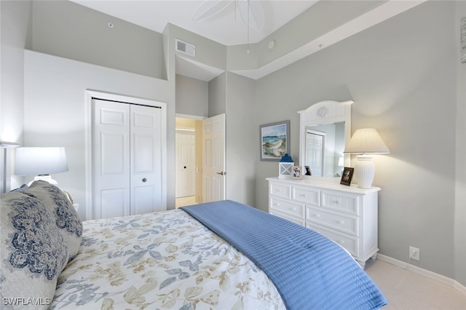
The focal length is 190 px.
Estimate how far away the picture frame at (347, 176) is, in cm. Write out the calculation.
Endpoints: (349, 167), (344, 185)
Physical span ≈ 24.3 cm
Apparent span = √((349 − 344)² + (185 − 167)²) = 19 px
Distance from the camera = focal length × physical span ÷ apparent span = 190 × 24.3 ÷ 19 = 243.0 cm
